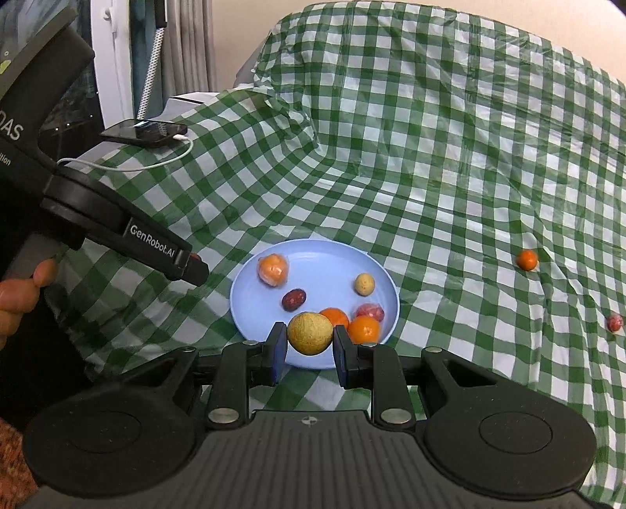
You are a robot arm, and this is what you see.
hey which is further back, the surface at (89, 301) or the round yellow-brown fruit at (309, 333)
The surface at (89, 301)
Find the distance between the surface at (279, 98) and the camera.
Roughly 54.0 cm
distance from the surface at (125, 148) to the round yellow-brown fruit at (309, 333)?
Roughly 38.9 cm
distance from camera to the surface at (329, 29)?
Roughly 52.8 cm
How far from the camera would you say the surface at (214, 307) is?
Roughly 32.8 cm
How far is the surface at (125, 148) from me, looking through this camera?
Roughly 33.7 cm
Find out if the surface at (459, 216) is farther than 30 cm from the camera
Yes
